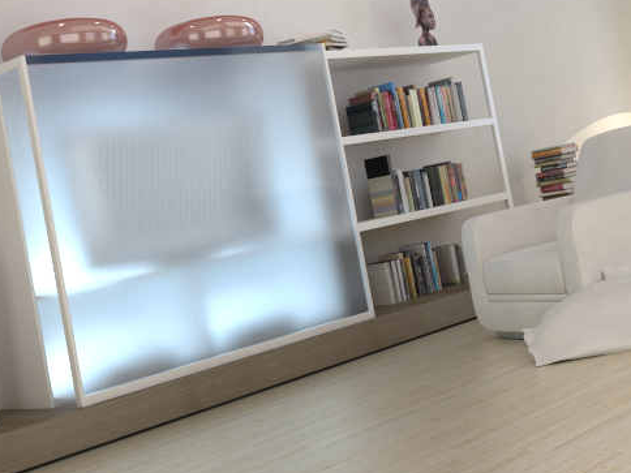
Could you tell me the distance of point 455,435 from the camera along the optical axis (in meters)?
3.55

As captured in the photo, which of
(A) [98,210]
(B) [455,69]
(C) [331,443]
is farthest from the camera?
(B) [455,69]

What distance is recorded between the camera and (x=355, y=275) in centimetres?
573

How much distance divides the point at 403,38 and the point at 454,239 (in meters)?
1.31

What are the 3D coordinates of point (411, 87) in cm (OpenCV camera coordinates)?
(55, -86, 665)

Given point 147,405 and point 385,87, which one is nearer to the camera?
point 147,405

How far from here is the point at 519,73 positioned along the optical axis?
7988mm

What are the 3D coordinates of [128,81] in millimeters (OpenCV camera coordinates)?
(-789, -659, 4945)

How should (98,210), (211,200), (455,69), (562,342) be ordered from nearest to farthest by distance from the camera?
(562,342)
(98,210)
(211,200)
(455,69)

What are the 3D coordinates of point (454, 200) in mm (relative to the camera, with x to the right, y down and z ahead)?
(813, -212, 6737)

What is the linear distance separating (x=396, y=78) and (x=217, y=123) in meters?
2.14

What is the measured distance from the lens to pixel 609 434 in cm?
317

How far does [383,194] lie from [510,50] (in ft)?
6.79

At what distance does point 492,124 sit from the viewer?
6.97m

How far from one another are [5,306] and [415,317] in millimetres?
2039

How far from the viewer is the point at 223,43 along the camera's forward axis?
547 centimetres

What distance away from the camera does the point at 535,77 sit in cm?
811

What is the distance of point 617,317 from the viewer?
4440 mm

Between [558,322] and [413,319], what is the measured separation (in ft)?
4.93

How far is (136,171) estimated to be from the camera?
4928 mm

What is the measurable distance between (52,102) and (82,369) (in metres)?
1.06

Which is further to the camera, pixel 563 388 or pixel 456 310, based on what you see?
pixel 456 310

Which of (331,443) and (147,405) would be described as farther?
(147,405)
